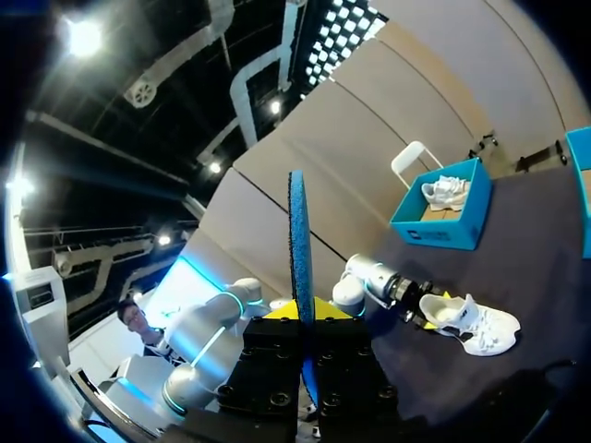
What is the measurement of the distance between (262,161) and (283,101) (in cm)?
381.5

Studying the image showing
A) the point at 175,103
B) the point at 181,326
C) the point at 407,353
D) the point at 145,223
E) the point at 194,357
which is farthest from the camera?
the point at 145,223

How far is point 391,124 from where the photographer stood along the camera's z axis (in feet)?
5.777

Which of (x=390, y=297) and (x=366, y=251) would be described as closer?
(x=390, y=297)

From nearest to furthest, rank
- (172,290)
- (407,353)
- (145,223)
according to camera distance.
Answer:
(407,353) → (172,290) → (145,223)

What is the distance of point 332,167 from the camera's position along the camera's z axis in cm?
190.0

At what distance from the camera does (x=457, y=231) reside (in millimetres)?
454

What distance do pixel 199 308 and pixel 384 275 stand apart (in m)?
0.506

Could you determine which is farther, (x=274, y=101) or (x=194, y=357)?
(x=274, y=101)

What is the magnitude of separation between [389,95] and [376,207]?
50.08 inches

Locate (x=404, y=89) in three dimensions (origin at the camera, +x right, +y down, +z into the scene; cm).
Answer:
(104.1, -150.6, 153.7)

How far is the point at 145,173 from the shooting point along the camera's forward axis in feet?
10.347

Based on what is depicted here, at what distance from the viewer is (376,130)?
5.895ft

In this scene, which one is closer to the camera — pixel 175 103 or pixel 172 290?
pixel 172 290

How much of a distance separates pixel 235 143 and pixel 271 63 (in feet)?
8.127

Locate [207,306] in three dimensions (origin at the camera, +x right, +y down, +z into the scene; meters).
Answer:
(-0.232, 0.183, 0.375)

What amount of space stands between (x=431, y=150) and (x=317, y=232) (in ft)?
5.316

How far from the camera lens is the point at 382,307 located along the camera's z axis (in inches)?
26.09

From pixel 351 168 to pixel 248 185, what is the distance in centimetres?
102.6

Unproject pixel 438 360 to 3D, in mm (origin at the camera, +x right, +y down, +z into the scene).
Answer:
(329, 339, 323)

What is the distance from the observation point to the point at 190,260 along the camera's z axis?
179.2cm

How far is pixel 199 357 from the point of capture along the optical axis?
263 mm

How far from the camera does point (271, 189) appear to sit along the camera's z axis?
168.5 centimetres
